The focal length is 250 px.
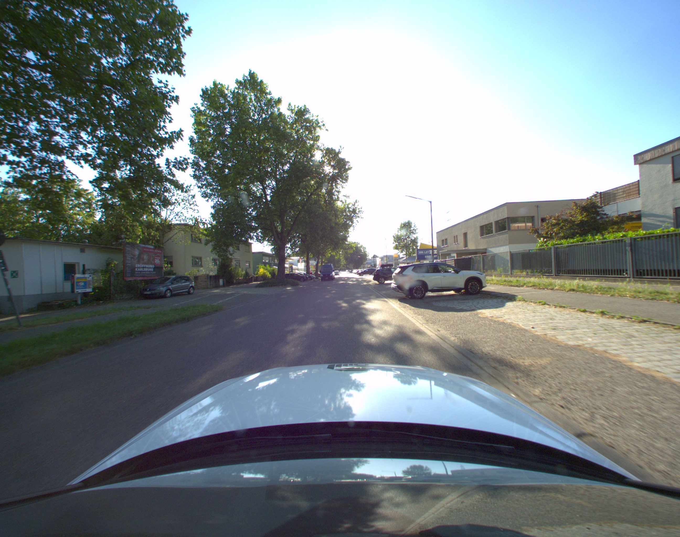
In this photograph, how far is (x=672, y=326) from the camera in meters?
4.89

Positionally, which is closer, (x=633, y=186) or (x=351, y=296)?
(x=351, y=296)

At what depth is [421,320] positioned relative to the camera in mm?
6861

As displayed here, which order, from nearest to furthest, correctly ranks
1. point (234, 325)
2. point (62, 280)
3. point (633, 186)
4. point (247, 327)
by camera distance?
point (247, 327)
point (234, 325)
point (62, 280)
point (633, 186)

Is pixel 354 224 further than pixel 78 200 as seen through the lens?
Yes

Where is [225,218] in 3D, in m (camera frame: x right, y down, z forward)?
(-11.74, -4.78, 25.11)

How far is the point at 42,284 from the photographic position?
46.6 ft

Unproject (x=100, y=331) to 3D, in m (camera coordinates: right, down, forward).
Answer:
(-5.61, 1.45, 5.83)

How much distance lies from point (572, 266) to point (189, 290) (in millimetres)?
26495

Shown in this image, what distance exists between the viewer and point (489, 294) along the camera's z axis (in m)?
11.4

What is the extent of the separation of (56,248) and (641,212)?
34728mm

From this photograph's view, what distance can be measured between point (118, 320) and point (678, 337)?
38.8 feet

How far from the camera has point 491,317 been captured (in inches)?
263

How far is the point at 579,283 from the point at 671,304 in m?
5.71

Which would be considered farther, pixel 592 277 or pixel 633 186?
pixel 633 186

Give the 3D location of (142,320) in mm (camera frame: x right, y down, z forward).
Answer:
(-5512, 1450, 6930)

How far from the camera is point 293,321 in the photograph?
6918mm

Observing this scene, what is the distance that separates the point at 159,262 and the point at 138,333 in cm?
1717

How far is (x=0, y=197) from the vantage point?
27945 mm

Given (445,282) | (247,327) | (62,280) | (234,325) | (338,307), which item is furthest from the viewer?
(62,280)

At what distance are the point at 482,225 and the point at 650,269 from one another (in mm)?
22939

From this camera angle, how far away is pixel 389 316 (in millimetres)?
7590

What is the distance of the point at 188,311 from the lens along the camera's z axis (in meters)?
8.99
